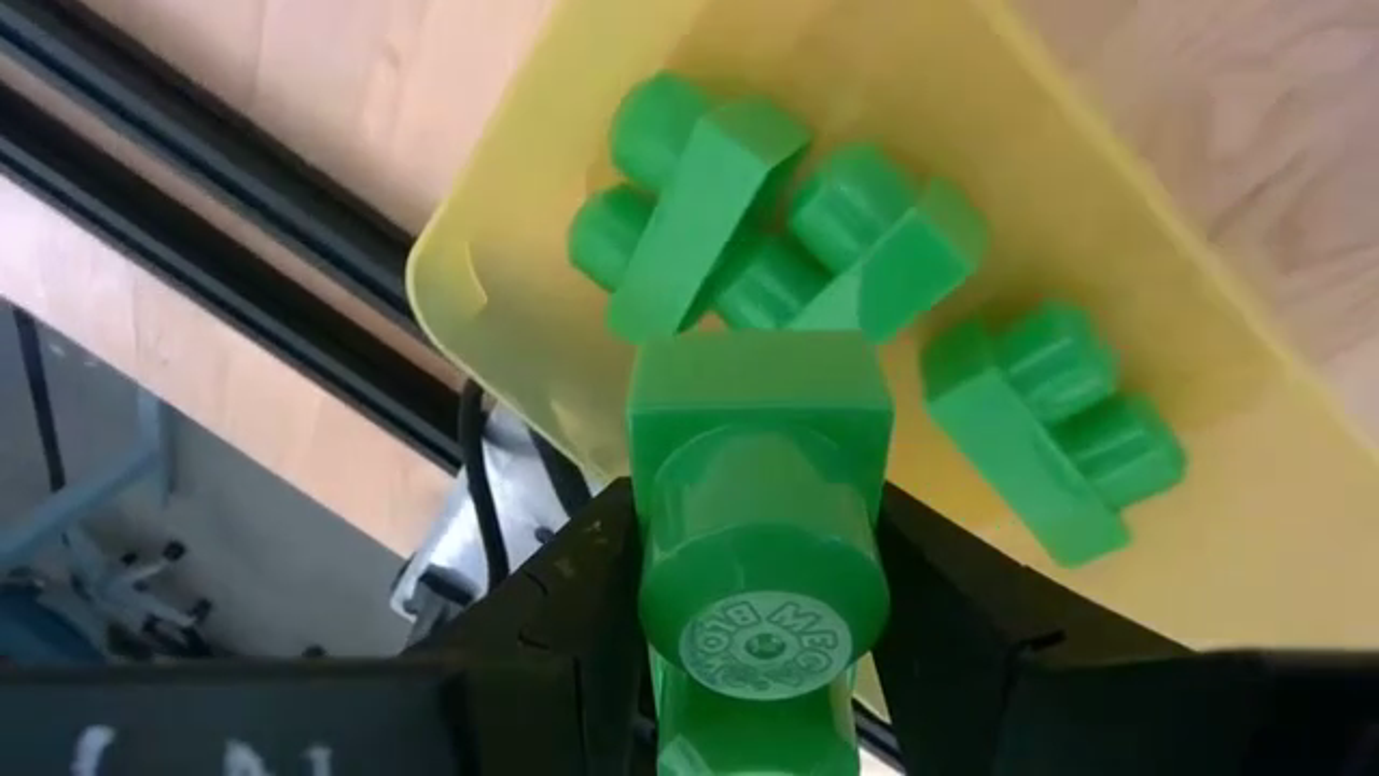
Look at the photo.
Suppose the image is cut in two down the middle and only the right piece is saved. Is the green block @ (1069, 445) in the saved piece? yes
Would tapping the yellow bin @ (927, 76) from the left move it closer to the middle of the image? no
